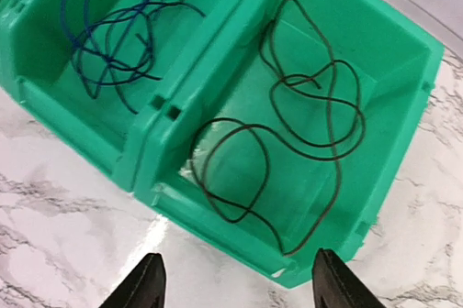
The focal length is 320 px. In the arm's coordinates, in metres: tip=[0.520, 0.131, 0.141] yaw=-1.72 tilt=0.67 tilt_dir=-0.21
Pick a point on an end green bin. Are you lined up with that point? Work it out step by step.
End green bin: pixel (199, 106)
Where the gripper would land if it went straight down: (232, 229)
Offset right in the image: about -0.017 m
Offset up in the image: about 0.068 m
Image right, in the arm's axes = (cos(yaw), sin(yaw)) = (cos(-1.72), sin(-1.72)) = (-0.149, -0.989)
Image up, in the arm's axes = (-sin(yaw), cos(yaw)) = (0.989, -0.149)
Move = offset right * image right + offset up * image up = -0.017 * (-0.149, -0.989) + 0.068 * (0.989, -0.149) = (0.070, 0.007) m
Target = tip + move = (0.520, 0.131) + (0.070, 0.007) = (0.590, 0.138) m
Length of the move = sqrt(0.070^2 + 0.007^2) = 0.070 m
Lined up (within 0.02 m)? 0.070 >= 0.02, so no
